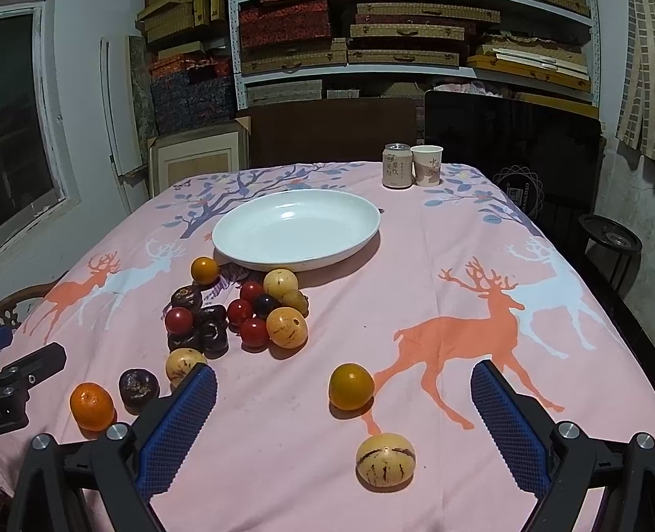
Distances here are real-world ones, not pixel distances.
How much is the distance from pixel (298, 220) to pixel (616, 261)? Approximately 68.3 inches.
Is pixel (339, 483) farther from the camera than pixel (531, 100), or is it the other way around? I think pixel (531, 100).
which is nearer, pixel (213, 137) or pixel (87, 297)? pixel (87, 297)
